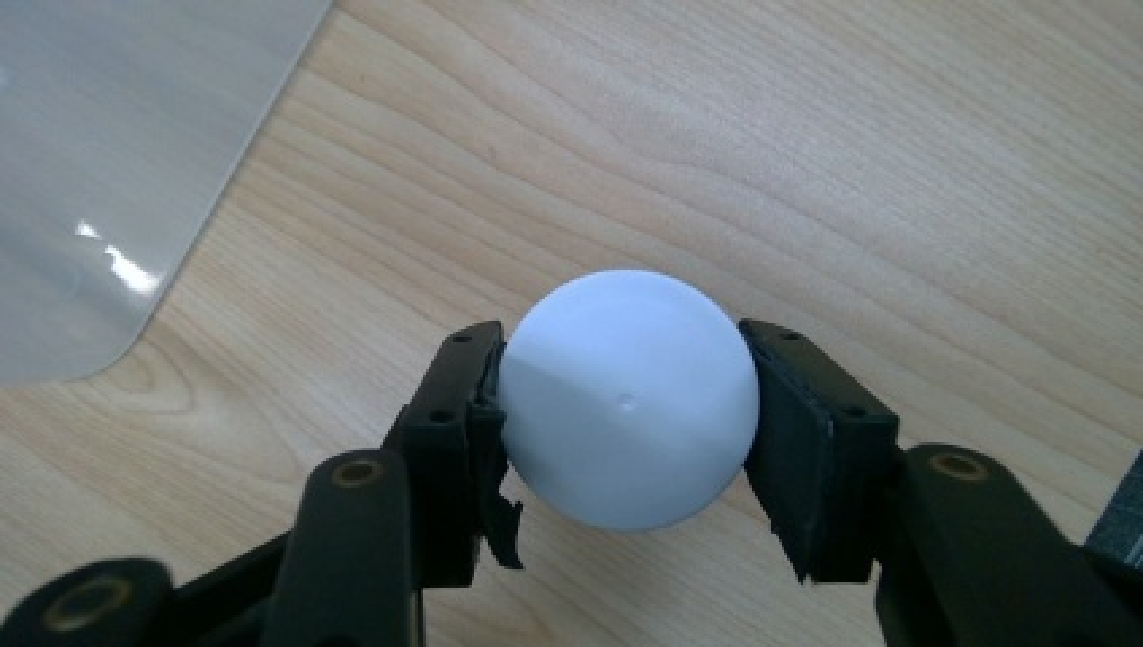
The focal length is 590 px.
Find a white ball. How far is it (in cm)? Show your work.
Pixel: (629, 381)
Edges: (629, 270), (629, 529)
Size in pixels = 529 - 270 = 259 px
Actual size ≈ 3.9 cm
Distance from the camera = focal length * actual size / size in pixels = 590 * 3.9 / 259 = 8.9 cm
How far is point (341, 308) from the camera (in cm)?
16.1
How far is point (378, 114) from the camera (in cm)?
16.2
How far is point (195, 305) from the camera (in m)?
0.163
